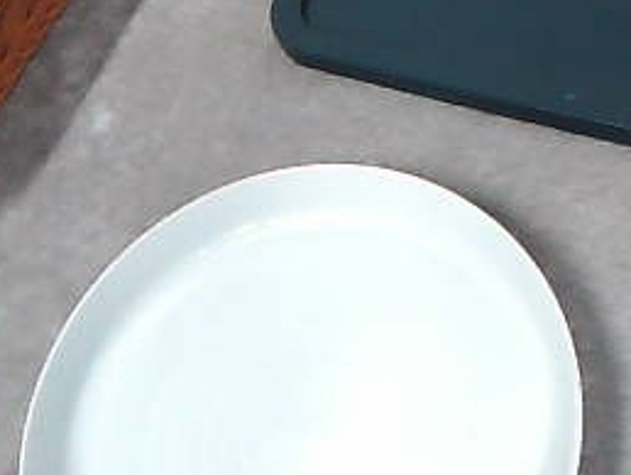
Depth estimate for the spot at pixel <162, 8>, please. Roughly 47.1 cm.
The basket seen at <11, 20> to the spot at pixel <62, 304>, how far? Roughly 12.1 cm.
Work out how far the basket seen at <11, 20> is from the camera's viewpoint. Roughly 44.9 cm.
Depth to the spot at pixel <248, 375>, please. Roughly 36.9 cm.
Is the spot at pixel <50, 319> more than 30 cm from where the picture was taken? Yes.
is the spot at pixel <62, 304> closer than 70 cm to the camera Yes.
